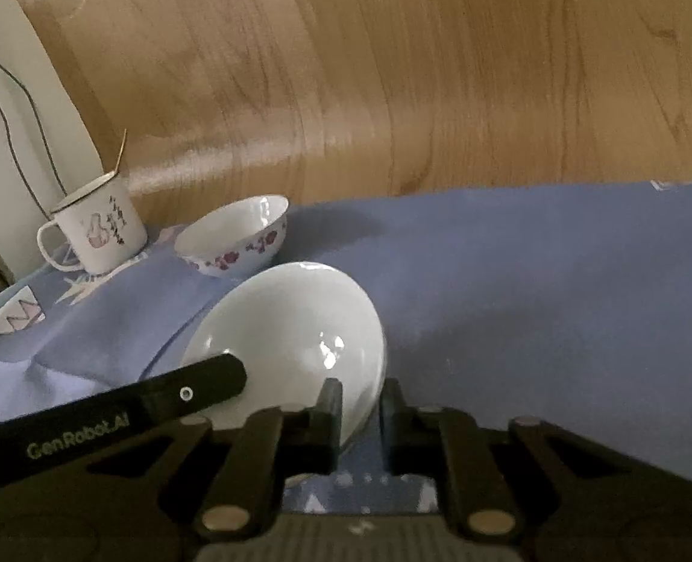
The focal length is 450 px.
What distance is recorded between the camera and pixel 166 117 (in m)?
0.469

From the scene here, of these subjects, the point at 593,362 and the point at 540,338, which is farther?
the point at 540,338

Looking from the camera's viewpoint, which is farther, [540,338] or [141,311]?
[141,311]

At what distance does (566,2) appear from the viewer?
0.886 feet

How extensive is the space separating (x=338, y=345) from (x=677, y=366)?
143 mm

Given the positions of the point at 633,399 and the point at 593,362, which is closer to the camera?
the point at 633,399

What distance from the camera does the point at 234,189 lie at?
47.1 centimetres

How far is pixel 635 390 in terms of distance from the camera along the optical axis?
151mm

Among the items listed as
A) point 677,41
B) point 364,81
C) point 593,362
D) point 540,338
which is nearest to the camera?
point 593,362

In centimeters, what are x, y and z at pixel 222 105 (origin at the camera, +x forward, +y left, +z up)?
(43.6, 13.0, 18.4)

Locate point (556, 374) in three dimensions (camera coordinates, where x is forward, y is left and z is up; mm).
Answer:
(172, -89, -39)

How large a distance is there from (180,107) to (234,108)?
0.073m

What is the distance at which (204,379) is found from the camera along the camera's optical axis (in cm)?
15.8

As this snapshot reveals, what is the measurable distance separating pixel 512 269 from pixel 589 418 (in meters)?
0.106

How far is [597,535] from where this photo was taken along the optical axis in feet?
0.154

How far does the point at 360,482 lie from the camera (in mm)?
161

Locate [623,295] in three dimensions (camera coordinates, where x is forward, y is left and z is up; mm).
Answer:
(193, -137, -7)

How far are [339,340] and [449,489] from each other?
0.317ft

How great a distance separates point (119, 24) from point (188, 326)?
0.371 meters

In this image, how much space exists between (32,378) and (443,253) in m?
0.314

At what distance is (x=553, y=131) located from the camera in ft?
1.081

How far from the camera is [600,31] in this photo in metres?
0.273

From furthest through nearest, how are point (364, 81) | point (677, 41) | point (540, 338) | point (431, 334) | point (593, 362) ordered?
point (364, 81)
point (677, 41)
point (431, 334)
point (540, 338)
point (593, 362)
